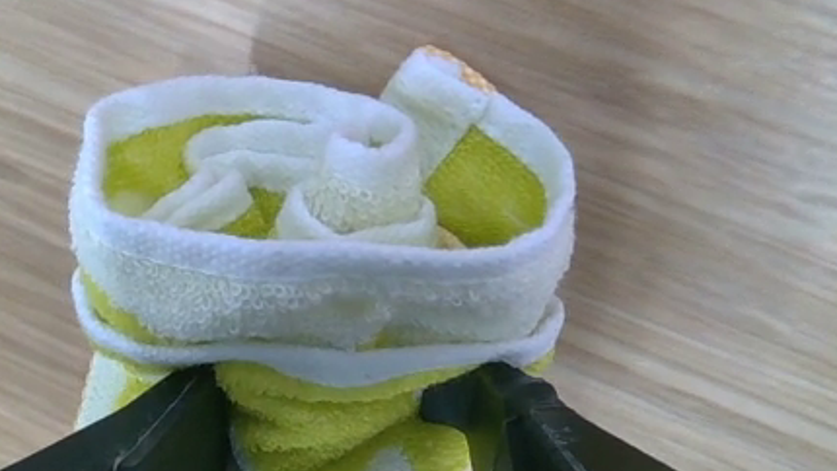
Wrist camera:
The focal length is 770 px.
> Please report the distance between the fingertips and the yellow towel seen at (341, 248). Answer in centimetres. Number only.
4.8
